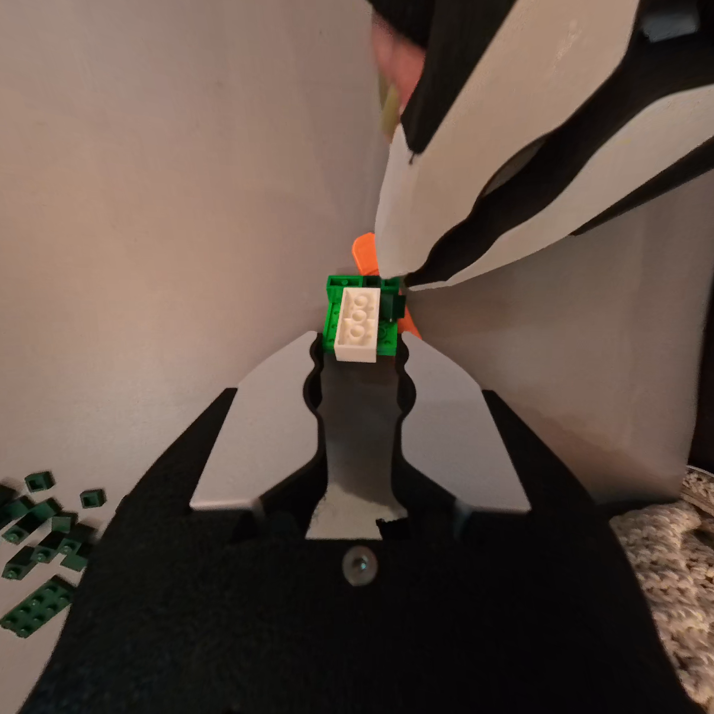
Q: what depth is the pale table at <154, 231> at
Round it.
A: 13 cm
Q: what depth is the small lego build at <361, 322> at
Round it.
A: 12 cm
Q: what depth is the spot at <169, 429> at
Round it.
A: 15 cm
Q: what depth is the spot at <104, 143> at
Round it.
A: 12 cm
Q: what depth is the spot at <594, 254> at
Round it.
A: 17 cm
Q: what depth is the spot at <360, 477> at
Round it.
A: 17 cm
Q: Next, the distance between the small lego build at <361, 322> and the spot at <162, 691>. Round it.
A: 10 cm
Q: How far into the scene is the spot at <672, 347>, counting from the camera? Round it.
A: 20 cm
